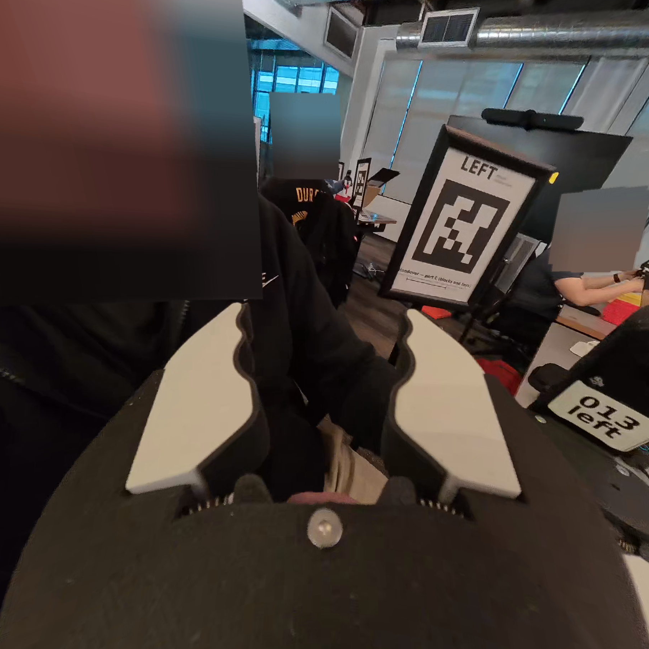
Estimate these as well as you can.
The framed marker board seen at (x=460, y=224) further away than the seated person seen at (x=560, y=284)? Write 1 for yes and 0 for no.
0

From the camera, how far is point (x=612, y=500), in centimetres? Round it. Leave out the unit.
13

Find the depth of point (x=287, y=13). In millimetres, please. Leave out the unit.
3792

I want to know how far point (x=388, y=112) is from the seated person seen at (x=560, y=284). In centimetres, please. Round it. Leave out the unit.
467

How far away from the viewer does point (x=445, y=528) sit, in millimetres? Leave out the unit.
49

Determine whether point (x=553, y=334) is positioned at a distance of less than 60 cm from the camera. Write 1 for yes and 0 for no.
0

